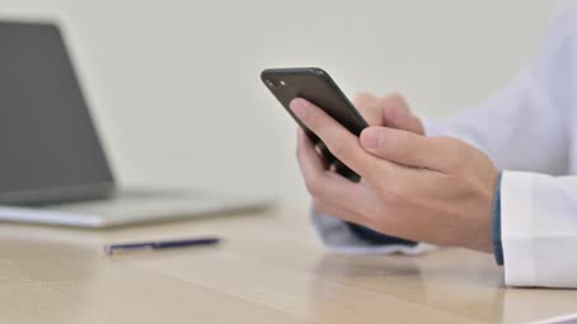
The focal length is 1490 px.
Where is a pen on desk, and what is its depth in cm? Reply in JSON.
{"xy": [160, 244], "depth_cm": 163.6}
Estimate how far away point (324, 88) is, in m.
1.41
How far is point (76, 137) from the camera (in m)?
2.07
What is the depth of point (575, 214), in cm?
143.1
